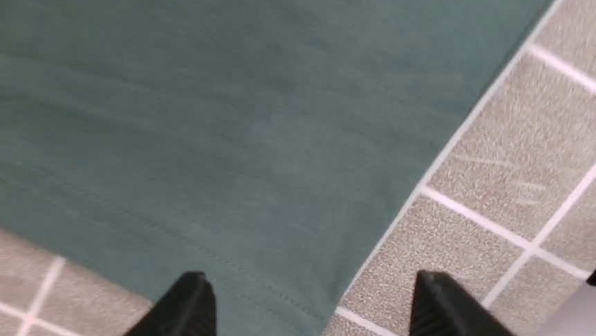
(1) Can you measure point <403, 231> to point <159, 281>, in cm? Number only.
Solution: 7.5
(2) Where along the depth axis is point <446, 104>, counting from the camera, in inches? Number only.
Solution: 6.7
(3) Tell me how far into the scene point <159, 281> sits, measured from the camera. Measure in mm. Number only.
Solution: 188
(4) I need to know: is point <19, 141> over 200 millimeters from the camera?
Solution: no
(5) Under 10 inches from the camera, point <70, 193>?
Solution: yes
